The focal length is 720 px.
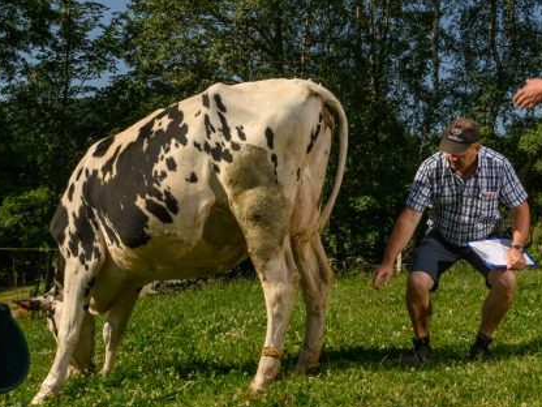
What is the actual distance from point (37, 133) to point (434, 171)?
100ft

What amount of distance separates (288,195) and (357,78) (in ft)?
72.9

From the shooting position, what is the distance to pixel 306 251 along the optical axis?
6.69 meters

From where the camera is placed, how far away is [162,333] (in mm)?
9103

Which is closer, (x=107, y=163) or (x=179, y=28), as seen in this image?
(x=107, y=163)

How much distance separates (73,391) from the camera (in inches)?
248

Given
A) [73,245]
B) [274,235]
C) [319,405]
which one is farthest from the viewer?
[73,245]

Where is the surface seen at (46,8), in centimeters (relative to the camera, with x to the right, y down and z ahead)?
(-1088, -945, 3541)

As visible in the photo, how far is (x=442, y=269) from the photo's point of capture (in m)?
6.84

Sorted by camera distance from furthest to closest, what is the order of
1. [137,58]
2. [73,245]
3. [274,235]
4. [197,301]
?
[137,58], [197,301], [73,245], [274,235]

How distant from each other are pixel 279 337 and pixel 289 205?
1.08 m

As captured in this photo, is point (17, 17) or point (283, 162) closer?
point (283, 162)

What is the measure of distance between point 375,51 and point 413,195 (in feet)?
74.0

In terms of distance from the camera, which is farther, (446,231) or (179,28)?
(179,28)

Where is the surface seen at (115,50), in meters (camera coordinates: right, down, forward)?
(-7.84, -7.73, 36.76)

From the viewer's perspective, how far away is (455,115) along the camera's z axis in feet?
91.3

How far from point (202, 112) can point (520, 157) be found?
23.1 m

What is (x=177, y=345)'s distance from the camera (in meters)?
8.17

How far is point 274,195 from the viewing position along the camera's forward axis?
596 cm

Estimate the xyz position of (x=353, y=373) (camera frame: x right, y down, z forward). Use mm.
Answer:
(681, 1395, 5952)

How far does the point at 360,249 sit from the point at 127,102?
16.0 metres

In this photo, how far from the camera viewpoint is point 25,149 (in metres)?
34.5

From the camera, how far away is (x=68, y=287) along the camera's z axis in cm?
698
